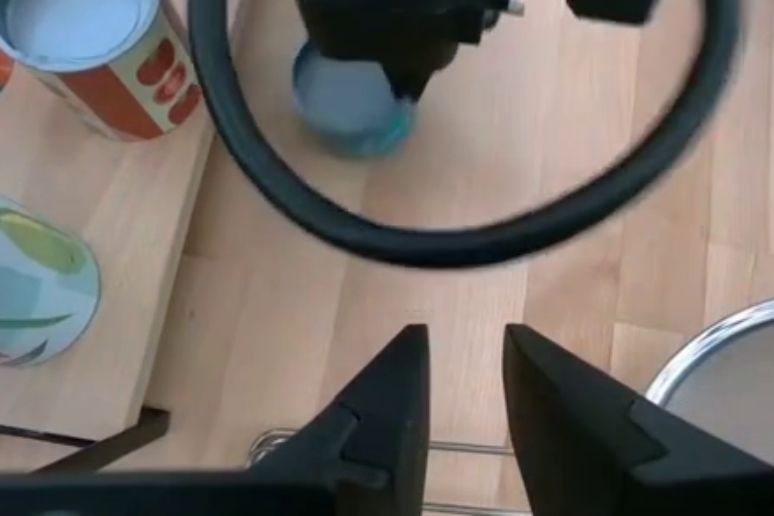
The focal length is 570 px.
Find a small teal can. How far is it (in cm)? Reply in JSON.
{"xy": [350, 108], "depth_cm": 28.7}
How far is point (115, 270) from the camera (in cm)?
24.3
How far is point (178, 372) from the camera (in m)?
0.276
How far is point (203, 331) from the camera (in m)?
0.281
